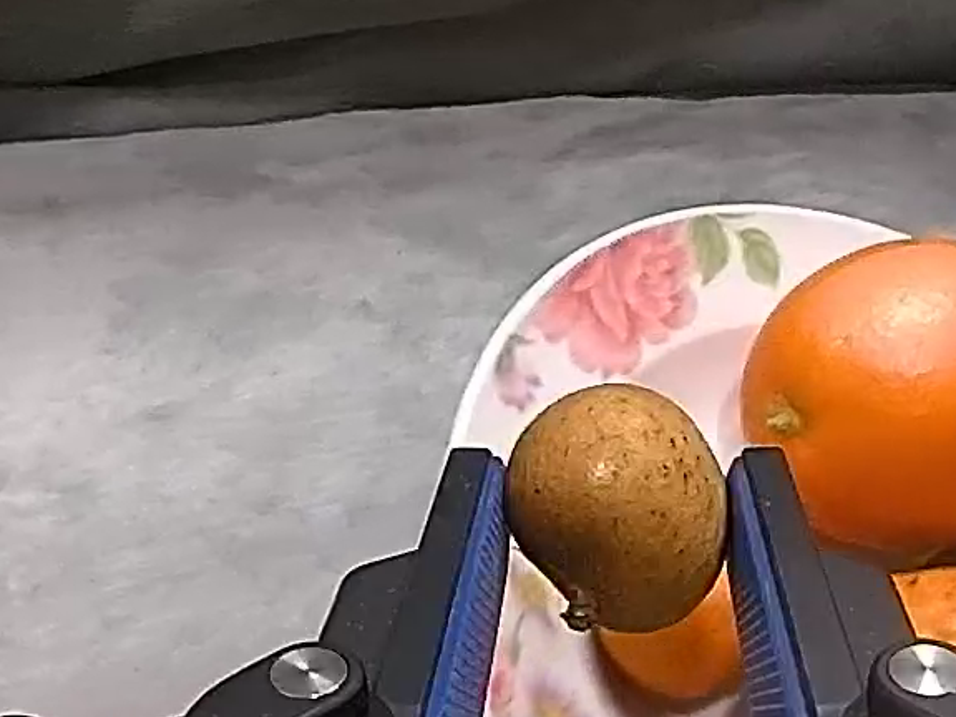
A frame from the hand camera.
Operator: If a sideways scanning beam hits the small orange seen at (908, 375) after the small brown fruit seen at (614, 480), is it travelling toward the right or left?
Robot: Right
Operator: From the camera's view, is the claim 'the small brown fruit seen at (614, 480) is not right of the small orange seen at (908, 375)' mistaken?
Robot: No
Operator: Suppose a depth sensor's output is colored so far things are bright and near things are dark. Which of the small orange seen at (908, 375) or the small brown fruit seen at (614, 480) shows up darker?
Robot: The small brown fruit
